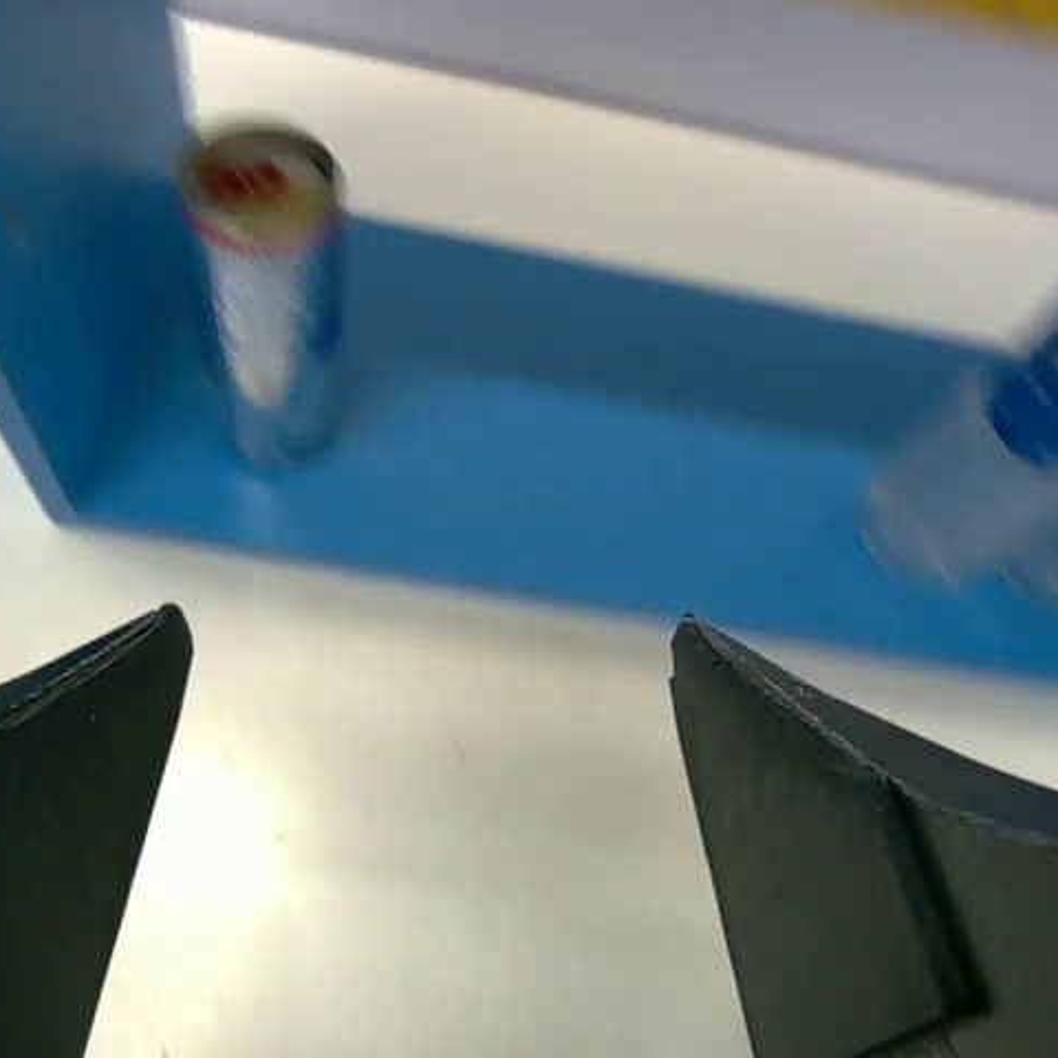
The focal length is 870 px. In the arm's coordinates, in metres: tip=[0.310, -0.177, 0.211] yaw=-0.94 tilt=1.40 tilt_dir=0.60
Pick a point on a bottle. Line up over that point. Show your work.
Bottle: at (1006, 479)
Spot straight below the gripper: (346, 842)
Offset right in the image ≈ 0.231 m
Offset up in the image ≈ 0.121 m
Image right, in the arm's axes = (cos(yaw), sin(yaw)) = (cos(-0.94), sin(-0.94)) = (0.590, -0.808)
Image up, in the arm's axes = (-sin(yaw), cos(yaw)) = (0.808, 0.590)
Move = offset right * image right + offset up * image up = 0.231 * (0.590, -0.808) + 0.121 * (0.808, 0.590) = (0.234, -0.115) m
New position = tip + move = (0.310, -0.177) + (0.234, -0.115) = (0.544, -0.292) m
Length of the move = sqrt(0.234^2 + (-0.115)^2) = 0.261 m
Lined up before moving (within 0.02 m)? 0.261 >= 0.02, so no
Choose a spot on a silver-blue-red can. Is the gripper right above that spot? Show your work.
Silver-blue-red can: at (261, 186)
Spot straight below the gripper: (346, 842)
Offset right in the image ≈ -0.049 m
Offset up in the image ≈ 0.168 m
Image right, in the arm's axes = (cos(yaw), sin(yaw)) = (cos(-0.94), sin(-0.94)) = (0.590, -0.808)
Image up, in the arm's axes = (-sin(yaw), cos(yaw)) = (0.808, 0.590)
Move = offset right * image right + offset up * image up = -0.049 * (0.590, -0.808) + 0.168 * (0.808, 0.590) = (0.107, 0.139) m
New position = tip + move = (0.310, -0.177) + (0.107, 0.139) = (0.417, -0.038) m
Length of the move = sqrt(0.107^2 + 0.139^2) = 0.175 m
Lined up (within 0.02 m)? 0.175 >= 0.02, so no
